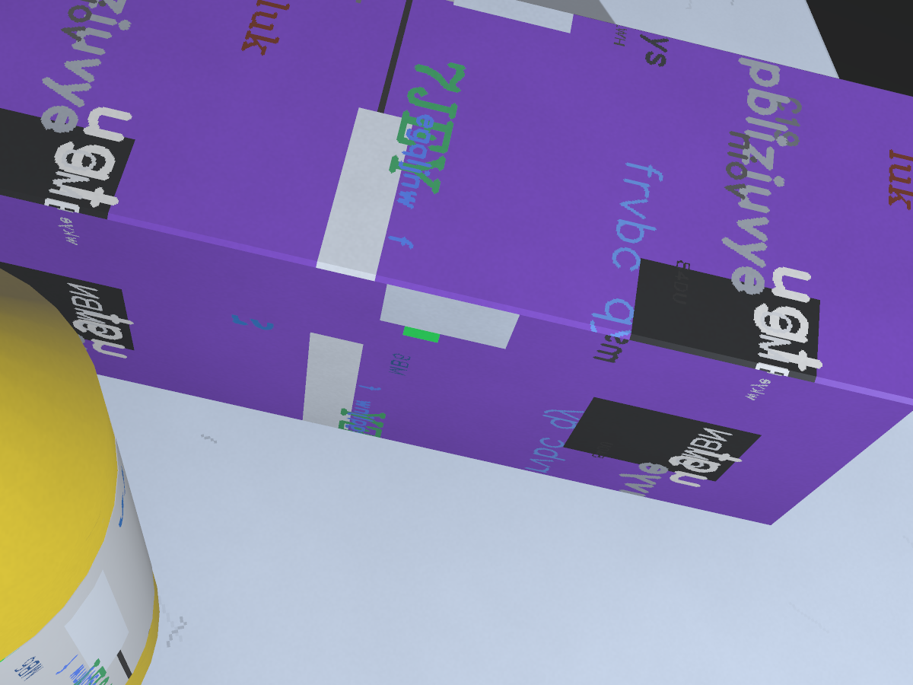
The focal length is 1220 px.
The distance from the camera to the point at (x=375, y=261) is 20.5 centimetres.
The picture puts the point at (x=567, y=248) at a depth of 21.1 centimetres.
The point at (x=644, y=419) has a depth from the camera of 23.3 centimetres.
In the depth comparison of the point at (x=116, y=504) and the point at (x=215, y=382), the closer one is the point at (x=116, y=504).
